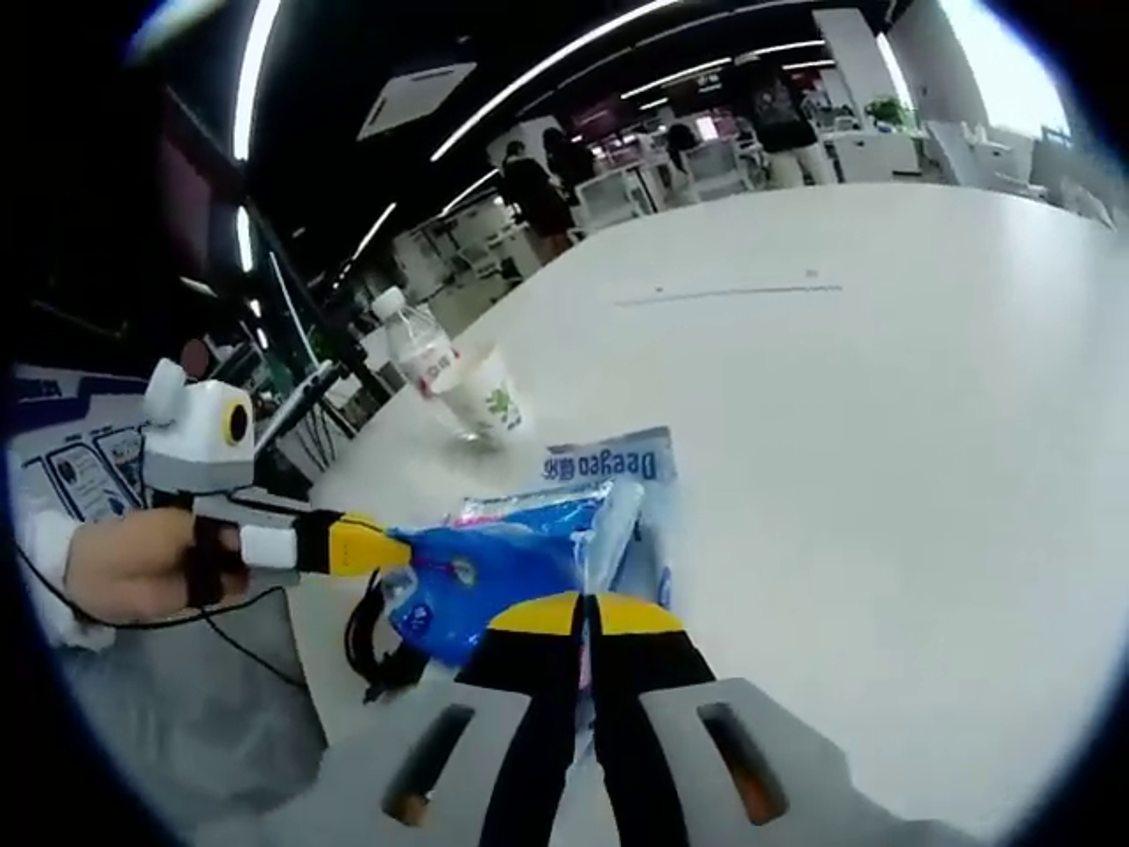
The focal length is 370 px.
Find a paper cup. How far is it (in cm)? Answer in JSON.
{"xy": [477, 389], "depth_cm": 30.2}
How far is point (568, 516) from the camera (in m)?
0.172
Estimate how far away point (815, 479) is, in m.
0.174
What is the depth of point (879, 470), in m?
0.154
